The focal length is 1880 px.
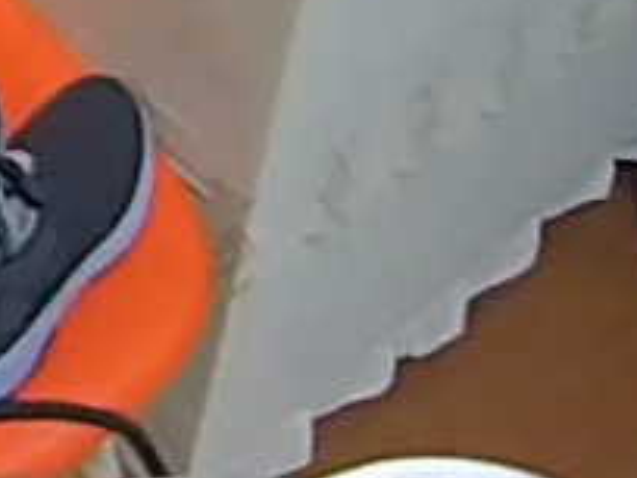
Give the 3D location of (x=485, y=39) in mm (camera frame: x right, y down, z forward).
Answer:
(120, -145, 1419)

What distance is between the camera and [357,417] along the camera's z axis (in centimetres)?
170.3

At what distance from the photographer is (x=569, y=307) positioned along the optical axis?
6.105 ft

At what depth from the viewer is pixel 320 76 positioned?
1.250m

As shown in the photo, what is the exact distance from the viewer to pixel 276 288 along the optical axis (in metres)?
1.411

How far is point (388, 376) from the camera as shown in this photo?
1.701 m

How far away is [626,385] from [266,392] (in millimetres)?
499

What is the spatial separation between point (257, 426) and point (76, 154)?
1.182 feet

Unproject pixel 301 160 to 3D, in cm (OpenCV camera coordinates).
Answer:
(-1.2, -5.3, 131.0)

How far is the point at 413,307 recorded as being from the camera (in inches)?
66.48

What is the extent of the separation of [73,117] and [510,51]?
366 millimetres

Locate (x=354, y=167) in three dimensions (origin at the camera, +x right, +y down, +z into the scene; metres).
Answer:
(0.025, -0.051, 1.382)

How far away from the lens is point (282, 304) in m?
1.440

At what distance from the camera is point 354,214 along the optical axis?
56.68 inches

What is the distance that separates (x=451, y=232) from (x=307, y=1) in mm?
488

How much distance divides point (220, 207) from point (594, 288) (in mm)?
660

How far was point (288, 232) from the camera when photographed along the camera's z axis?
1.382 metres

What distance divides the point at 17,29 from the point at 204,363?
0.906ft
